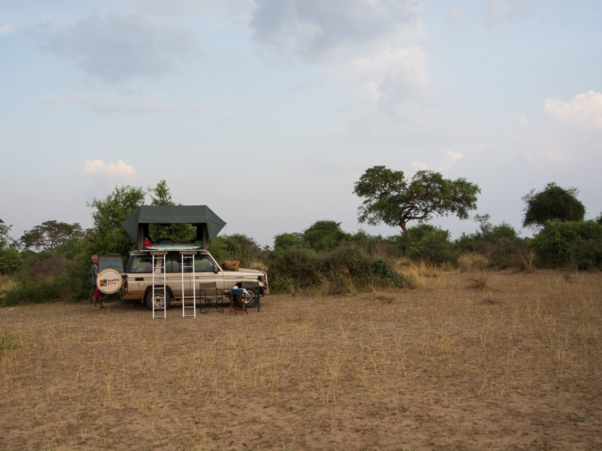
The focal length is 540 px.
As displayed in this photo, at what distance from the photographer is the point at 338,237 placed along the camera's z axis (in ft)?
119

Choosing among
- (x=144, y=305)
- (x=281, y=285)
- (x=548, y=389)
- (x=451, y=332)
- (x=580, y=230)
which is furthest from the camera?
(x=580, y=230)

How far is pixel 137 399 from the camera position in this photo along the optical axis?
6.05m

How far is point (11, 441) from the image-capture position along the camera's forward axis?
487cm

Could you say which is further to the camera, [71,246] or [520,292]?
[71,246]

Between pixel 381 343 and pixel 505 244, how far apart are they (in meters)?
20.7

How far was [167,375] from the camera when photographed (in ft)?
23.5

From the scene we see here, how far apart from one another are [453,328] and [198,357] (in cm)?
476

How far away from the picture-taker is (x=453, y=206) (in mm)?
37966

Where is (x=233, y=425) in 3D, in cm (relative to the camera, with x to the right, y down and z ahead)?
(-65, 193, 521)

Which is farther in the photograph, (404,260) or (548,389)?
(404,260)

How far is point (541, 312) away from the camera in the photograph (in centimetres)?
1184

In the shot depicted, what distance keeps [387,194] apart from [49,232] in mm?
26920

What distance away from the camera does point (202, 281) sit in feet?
47.1

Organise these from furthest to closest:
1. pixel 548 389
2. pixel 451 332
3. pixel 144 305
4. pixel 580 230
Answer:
1. pixel 580 230
2. pixel 144 305
3. pixel 451 332
4. pixel 548 389

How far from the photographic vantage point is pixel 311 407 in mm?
5683

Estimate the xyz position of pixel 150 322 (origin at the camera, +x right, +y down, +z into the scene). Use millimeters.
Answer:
(-3465, 2226, 12402)

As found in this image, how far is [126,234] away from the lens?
1719 centimetres

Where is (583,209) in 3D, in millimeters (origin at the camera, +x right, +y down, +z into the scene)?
(18601, -1021, 36208)

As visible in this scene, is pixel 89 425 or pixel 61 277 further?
pixel 61 277

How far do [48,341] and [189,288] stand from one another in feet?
16.1

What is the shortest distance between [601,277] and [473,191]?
1954 cm

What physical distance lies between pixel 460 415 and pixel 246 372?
9.56 ft
